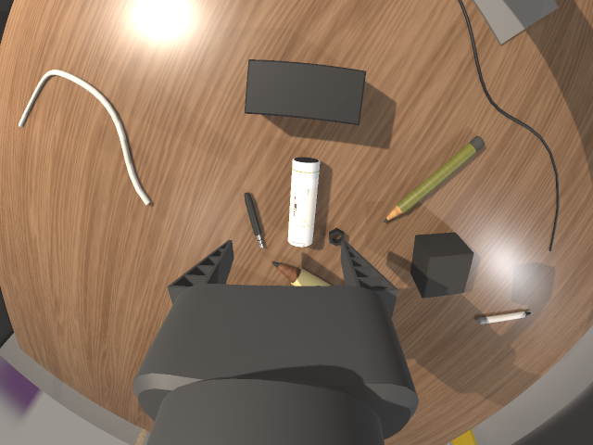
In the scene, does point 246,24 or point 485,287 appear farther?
point 485,287

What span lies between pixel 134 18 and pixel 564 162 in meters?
0.437

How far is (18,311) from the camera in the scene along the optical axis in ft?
1.192

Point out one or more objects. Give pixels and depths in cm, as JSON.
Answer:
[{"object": "plug", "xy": [253, 218], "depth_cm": 24.1}, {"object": "pen", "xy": [436, 177], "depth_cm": 21.3}, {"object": "block", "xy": [304, 91], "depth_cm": 16.6}, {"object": "nut", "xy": [333, 234], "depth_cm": 24.3}, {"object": "battery", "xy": [303, 200], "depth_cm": 21.6}]

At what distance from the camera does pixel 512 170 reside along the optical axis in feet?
0.698

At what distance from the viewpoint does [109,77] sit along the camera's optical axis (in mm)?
197

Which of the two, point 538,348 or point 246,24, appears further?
point 538,348

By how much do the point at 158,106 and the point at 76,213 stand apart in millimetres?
167

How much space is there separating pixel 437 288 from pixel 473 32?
22.0 cm

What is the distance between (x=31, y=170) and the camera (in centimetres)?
23.7

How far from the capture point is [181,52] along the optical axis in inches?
7.48

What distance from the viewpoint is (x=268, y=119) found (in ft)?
0.695

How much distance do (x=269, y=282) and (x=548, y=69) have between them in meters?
0.352

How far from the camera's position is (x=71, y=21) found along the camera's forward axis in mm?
170

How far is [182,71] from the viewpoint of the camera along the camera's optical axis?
0.197 m

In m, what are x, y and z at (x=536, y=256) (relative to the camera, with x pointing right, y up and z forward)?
(0.278, -0.039, 0.249)

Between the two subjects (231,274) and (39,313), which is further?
(39,313)

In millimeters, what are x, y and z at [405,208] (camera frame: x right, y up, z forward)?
(90, 12, 225)
